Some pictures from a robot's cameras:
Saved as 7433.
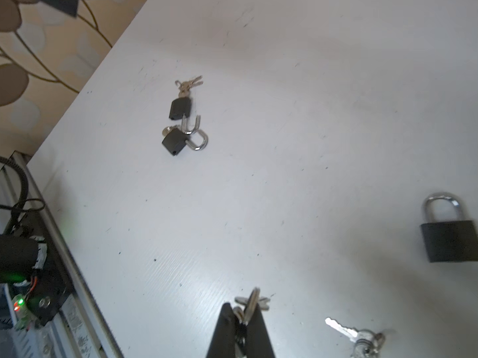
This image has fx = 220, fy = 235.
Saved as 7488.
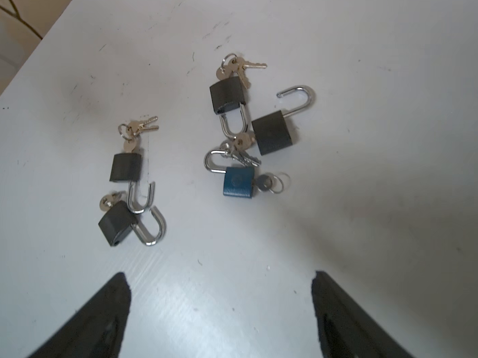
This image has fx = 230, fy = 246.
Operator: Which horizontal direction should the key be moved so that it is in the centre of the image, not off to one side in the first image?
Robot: left
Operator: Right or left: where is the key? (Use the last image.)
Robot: left
